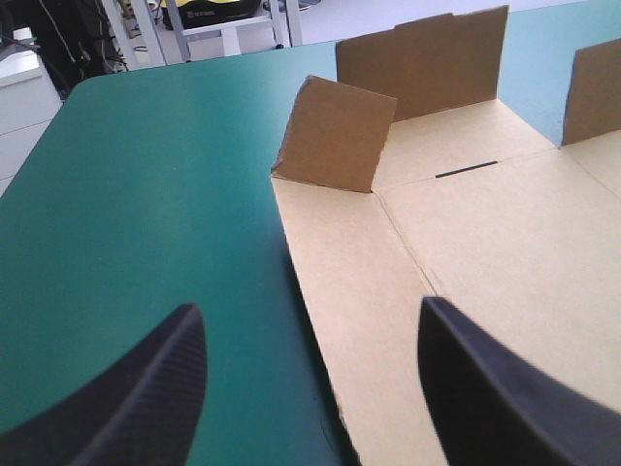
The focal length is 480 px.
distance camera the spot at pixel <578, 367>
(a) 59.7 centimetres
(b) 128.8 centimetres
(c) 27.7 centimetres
(c) 27.7 centimetres
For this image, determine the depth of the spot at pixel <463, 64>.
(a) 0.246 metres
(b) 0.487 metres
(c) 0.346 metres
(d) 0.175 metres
(b) 0.487 metres
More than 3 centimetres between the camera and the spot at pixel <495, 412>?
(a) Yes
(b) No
(a) Yes
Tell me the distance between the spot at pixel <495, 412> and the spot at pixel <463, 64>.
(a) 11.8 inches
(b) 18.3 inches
(b) 18.3 inches
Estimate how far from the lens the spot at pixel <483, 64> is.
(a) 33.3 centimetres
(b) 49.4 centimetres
(b) 49.4 centimetres
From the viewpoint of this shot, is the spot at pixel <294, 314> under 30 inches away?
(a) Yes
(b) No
(a) Yes
